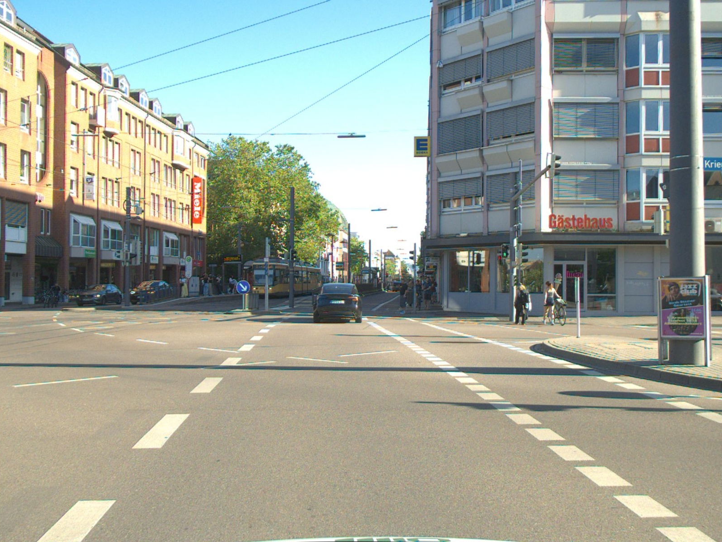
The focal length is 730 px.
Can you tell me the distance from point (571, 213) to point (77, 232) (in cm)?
3773

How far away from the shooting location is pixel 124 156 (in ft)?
212

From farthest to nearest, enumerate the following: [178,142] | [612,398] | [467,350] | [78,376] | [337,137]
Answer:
1. [178,142]
2. [337,137]
3. [467,350]
4. [78,376]
5. [612,398]

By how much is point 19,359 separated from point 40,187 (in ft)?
142

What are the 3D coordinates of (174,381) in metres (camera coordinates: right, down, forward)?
(-2.73, 1.54, 10.66)

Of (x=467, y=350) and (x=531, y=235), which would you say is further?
(x=531, y=235)

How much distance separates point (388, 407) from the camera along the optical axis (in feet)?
27.3

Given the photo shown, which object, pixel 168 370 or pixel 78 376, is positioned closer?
pixel 78 376

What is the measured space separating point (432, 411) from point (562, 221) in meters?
27.1

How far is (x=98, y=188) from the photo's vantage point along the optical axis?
59.3 m

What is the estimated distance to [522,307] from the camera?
1134 inches

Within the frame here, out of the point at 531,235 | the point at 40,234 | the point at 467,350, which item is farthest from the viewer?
the point at 40,234

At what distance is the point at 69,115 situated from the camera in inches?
2147

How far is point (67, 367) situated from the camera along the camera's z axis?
12745 mm

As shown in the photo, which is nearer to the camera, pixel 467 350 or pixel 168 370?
pixel 168 370

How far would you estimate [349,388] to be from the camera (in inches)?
392

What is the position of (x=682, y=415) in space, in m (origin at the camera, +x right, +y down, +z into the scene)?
(3.51, 1.50, 8.00)

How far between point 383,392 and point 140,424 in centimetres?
330

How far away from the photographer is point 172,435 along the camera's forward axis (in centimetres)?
690

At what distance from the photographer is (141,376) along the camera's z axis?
11283 millimetres

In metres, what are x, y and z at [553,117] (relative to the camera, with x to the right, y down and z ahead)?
(9.13, -6.93, 34.68)

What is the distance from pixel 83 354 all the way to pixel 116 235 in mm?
48953

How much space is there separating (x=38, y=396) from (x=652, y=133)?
1455 inches
